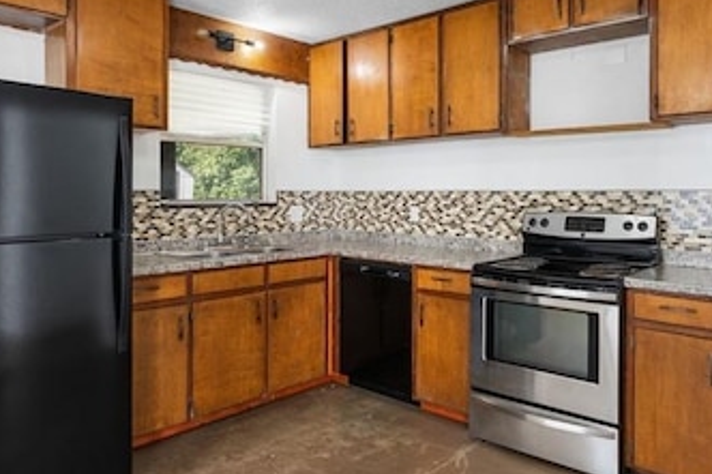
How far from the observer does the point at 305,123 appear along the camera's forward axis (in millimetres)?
4705

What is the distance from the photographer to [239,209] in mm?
4340

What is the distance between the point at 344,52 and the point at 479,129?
1371 mm

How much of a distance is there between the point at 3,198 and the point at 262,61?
247 cm

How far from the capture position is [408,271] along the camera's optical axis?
11.8 ft

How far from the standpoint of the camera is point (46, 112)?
2.22 metres

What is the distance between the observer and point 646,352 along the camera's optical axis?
8.43 feet

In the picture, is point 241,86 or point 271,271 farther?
point 241,86

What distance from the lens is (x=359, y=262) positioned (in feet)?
12.6

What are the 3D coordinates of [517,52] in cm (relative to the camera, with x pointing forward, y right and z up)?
(347, 102, 116)

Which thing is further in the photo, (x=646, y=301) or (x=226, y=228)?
(x=226, y=228)

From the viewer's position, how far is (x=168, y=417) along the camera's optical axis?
324cm

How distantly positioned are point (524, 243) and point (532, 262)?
0.31 meters

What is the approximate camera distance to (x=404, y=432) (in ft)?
10.9

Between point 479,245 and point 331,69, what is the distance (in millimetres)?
1773

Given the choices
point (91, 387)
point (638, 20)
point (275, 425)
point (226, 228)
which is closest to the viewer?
point (91, 387)

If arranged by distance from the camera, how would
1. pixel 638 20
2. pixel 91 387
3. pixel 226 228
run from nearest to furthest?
pixel 91 387, pixel 638 20, pixel 226 228

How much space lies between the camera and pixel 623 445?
8.76 feet

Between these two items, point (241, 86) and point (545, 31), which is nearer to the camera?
point (545, 31)

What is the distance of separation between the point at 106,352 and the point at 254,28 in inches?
103

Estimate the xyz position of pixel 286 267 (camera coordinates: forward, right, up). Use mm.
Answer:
(3763, -429, -178)

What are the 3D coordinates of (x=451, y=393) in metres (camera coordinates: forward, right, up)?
(3.43, 0.57, -0.90)

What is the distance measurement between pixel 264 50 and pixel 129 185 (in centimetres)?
216
